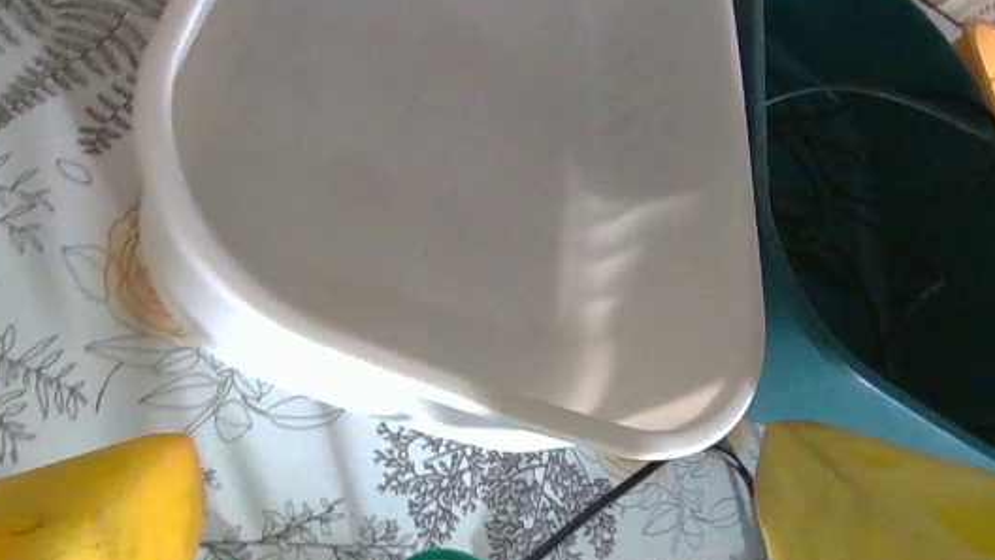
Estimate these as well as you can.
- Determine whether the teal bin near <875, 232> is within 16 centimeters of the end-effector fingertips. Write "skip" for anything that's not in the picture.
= no
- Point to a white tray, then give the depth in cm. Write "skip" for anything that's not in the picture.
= <419, 119>, 24.8 centimeters
